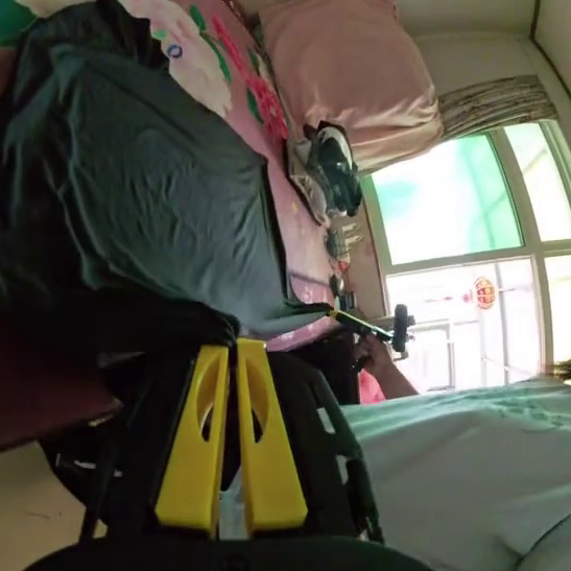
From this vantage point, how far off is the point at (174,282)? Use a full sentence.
The range from the camera to the point at (174,282) is 15.7 in.

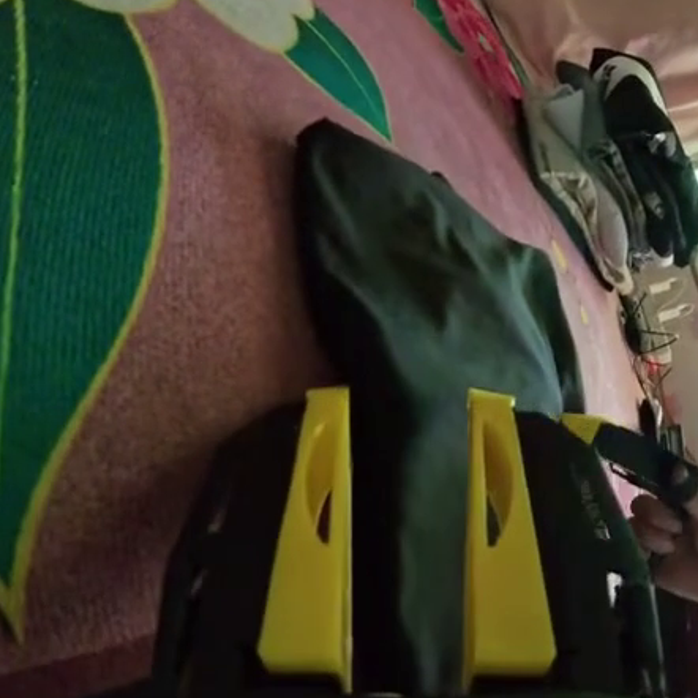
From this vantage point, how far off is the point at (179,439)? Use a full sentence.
The range from the camera to the point at (179,439) is 5.0 in.

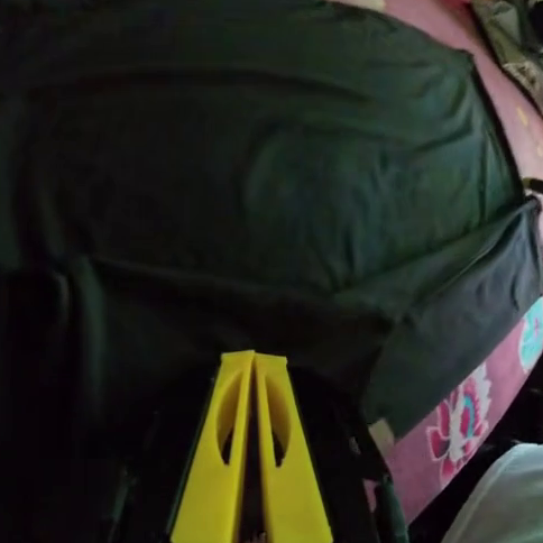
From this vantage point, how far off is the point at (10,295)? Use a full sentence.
The range from the camera to the point at (10,295) is 4.8 in.

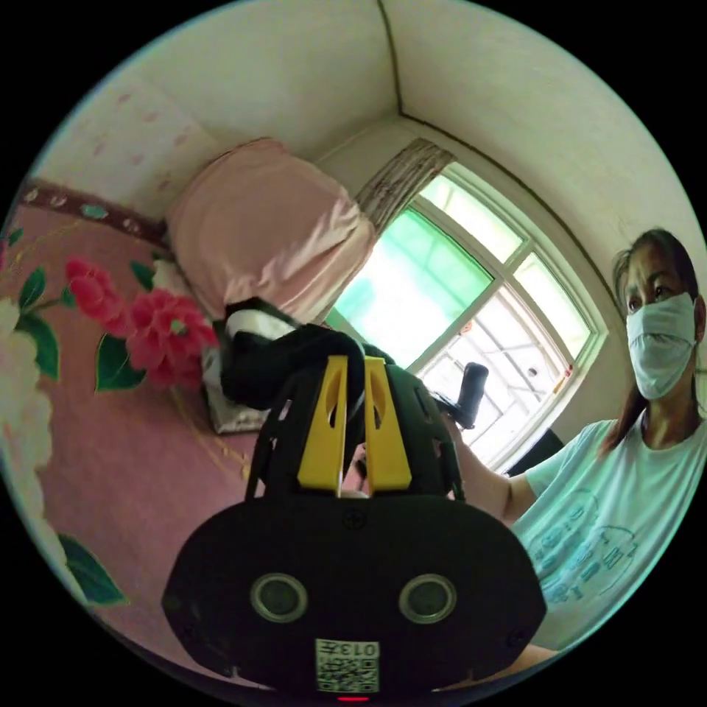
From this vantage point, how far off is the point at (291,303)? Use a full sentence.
The range from the camera to the point at (291,303) is 38.1 in.

